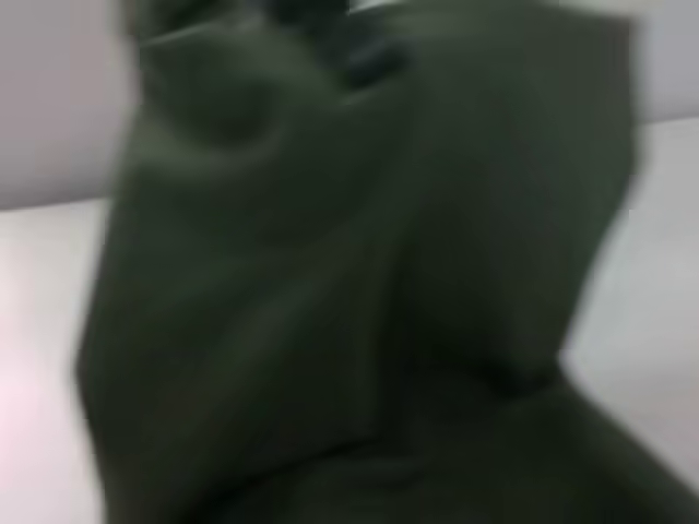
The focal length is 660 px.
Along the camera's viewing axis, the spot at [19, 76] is 652 millimeters out.
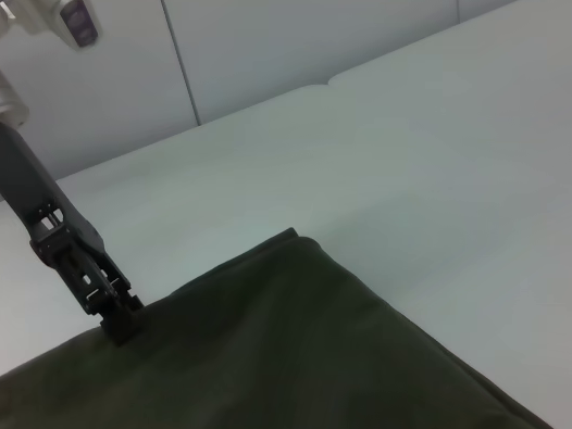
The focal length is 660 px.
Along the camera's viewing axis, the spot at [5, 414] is 402 millimeters out.
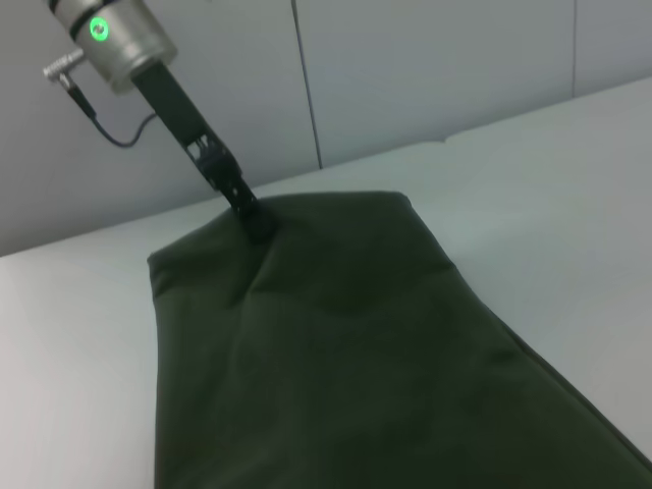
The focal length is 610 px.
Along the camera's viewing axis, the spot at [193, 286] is 521 millimeters out.
